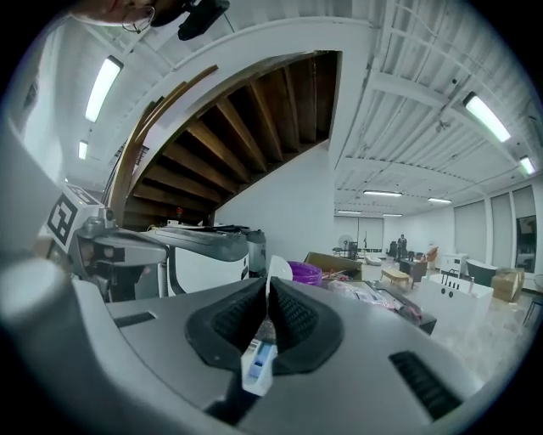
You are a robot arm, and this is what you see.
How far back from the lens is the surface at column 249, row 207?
1.84 metres
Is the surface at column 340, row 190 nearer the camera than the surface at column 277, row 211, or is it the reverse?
The surface at column 277, row 211
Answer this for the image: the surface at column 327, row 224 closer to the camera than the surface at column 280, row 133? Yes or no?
No
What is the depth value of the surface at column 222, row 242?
0.59 metres
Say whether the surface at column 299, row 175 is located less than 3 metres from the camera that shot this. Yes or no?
Yes
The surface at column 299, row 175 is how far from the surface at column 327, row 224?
0.80 metres
